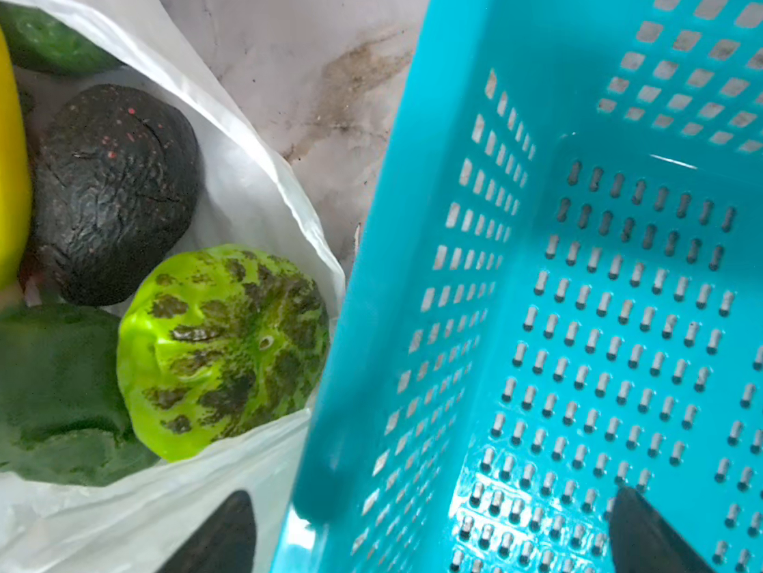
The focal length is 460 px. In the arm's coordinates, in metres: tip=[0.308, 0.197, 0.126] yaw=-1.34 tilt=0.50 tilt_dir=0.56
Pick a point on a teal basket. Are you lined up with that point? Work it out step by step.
Teal basket: pixel (727, 273)
Going straight down, the gripper lands at: (469, 386)
Gap right in the picture ≈ 0.103 m
Gap up in the picture ≈ 0.042 m
Picture right, in the arm's axes = (cos(yaw), sin(yaw)) = (cos(-1.34), sin(-1.34)) = (0.229, -0.973)
Picture up, in the arm's axes = (-sin(yaw), cos(yaw)) = (0.973, 0.229)
Move = gap right · picture right + gap up · picture up = 0.103 · (0.229, -0.973) + 0.042 · (0.973, 0.229) = (0.064, -0.091) m
Goal = tip + move = (0.308, 0.197) + (0.064, -0.091) = (0.372, 0.106) m
Distance to move = √(0.064² + (-0.091)²) = 0.111 m
Lined up (within 0.02 m)? 0.111 ≥ 0.02, so no
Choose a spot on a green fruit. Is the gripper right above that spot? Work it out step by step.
Green fruit: pixel (227, 318)
Going straight down, the gripper lands at: (469, 386)
Gap right in the picture ≈ -0.075 m
Gap up in the picture ≈ 0.030 m
Picture right, in the arm's axes = (cos(yaw), sin(yaw)) = (cos(-1.34), sin(-1.34)) = (0.229, -0.973)
Picture up, in the arm's axes = (-sin(yaw), cos(yaw)) = (0.973, 0.229)
Move = gap right · picture right + gap up · picture up = -0.075 · (0.229, -0.973) + 0.030 · (0.973, 0.229) = (0.012, 0.080) m
Goal = tip + move = (0.308, 0.197) + (0.012, 0.080) = (0.320, 0.277) m
Distance to move = √(0.012² + 0.080²) = 0.081 m
Lined up (within 0.02 m)? 0.081 ≥ 0.02, so no
